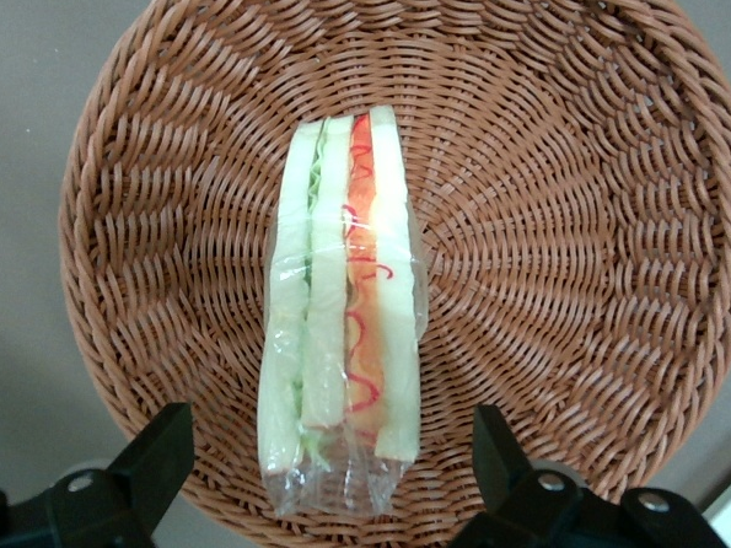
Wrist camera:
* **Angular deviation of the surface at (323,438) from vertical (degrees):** 69
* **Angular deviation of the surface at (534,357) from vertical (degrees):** 86
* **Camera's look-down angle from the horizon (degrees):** 80
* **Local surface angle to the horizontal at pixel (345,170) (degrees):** 44
